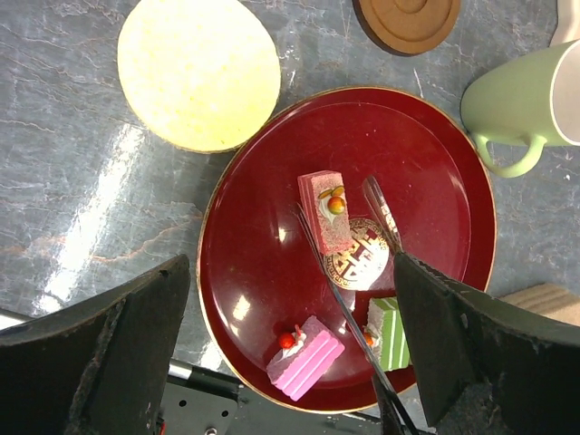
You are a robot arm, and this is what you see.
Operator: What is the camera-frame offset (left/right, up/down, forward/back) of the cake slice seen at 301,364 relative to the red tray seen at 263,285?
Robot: Right by 3.4 cm, down by 6.9 cm, back by 0.6 cm.
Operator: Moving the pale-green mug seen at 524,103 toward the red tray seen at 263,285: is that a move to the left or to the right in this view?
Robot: Left.
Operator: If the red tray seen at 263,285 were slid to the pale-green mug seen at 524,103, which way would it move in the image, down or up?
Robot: Up.
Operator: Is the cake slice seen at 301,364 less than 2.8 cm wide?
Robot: No.
